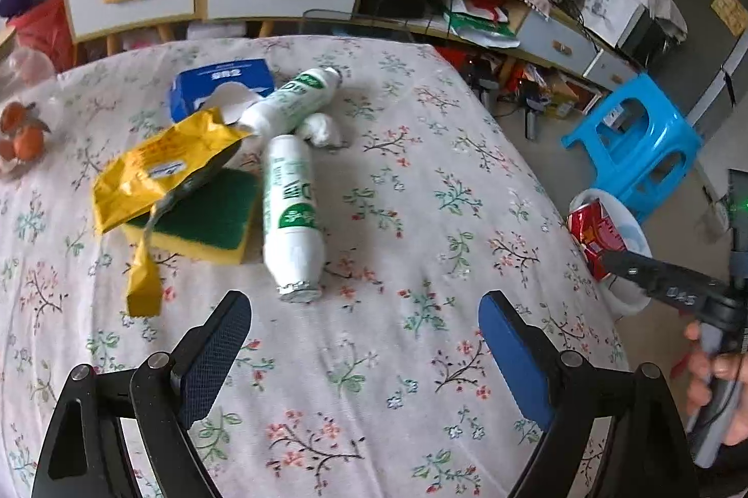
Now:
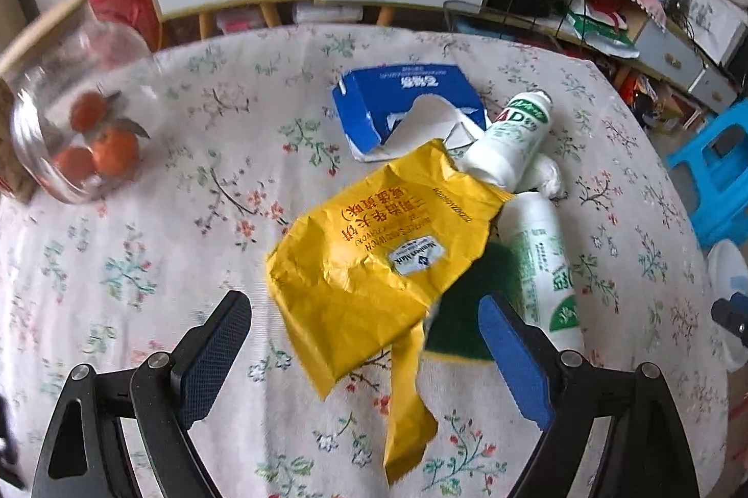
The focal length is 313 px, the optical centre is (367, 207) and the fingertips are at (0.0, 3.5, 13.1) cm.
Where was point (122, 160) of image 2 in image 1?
[33, 148]
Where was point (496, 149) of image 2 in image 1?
[257, 109]
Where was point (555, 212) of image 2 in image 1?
[303, 148]
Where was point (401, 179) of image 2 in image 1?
[178, 133]
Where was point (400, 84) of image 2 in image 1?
[211, 77]
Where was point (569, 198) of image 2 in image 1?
[350, 147]
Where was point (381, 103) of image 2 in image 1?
[194, 92]
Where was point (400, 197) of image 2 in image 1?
[171, 141]
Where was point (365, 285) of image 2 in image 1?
[137, 189]
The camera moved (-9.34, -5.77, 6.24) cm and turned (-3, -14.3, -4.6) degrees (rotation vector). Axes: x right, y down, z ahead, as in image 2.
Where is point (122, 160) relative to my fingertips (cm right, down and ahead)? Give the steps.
Same point in image 1: (33, 148)
Lens distortion: too large to triangulate
Estimated depth ≈ 16.7 cm
Right of the camera ≈ -17.0 cm
Down from the camera ≈ -3.3 cm
From the fingertips = (right, down, depth) − fingertips = (-17.0, -3.3, 16.7) − (0.0, 3.5, 13.1) = (-17.0, -6.8, 3.6) cm
Between the fingers? no
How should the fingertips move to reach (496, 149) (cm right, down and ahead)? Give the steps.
Same point in image 1: (257, 109)
Lens distortion: too large to triangulate
Estimated depth ≈ 16.6 cm
Right of the camera ≈ 7.3 cm
Down from the camera ≈ -3.3 cm
From the fingertips = (right, down, depth) − fingertips = (7.3, -3.3, 16.6) − (0.0, 3.5, 13.1) = (7.3, -6.8, 3.5) cm
Between the fingers? no
